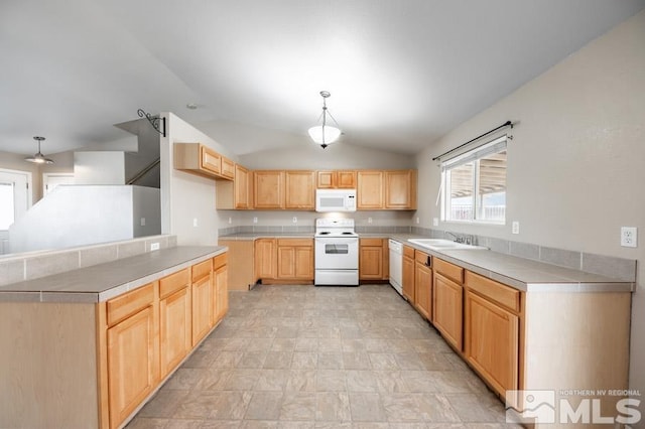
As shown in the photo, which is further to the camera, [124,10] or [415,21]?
[124,10]

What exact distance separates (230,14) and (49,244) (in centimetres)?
353

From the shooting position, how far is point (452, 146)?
10.9 feet

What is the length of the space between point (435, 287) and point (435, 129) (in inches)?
83.4

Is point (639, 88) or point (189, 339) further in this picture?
point (189, 339)

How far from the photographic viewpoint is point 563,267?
173 centimetres

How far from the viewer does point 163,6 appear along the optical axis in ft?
6.35

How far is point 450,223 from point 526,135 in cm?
150

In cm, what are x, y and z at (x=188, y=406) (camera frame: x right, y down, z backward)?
(-86, 123, -161)

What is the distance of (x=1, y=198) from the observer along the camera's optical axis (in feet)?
13.5

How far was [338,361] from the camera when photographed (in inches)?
83.4

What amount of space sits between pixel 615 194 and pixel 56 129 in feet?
21.4

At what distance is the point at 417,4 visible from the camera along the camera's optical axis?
149cm

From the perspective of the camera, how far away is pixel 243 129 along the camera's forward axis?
15.7ft

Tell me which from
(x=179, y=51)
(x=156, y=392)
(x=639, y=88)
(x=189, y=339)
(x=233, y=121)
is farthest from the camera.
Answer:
(x=233, y=121)

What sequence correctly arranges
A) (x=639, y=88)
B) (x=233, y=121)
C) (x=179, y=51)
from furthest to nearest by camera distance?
(x=233, y=121) → (x=179, y=51) → (x=639, y=88)

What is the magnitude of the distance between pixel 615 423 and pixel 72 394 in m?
2.87

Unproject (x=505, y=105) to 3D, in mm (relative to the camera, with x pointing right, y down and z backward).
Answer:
(1697, -1014, -2318)

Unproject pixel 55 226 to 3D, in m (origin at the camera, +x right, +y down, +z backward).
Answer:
(-3.37, 0.15, -3.16)

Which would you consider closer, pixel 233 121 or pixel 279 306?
pixel 279 306

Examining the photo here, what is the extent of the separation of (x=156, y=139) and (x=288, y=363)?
13.6 ft

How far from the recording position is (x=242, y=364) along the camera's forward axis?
207 cm

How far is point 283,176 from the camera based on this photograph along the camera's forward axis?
4.67m
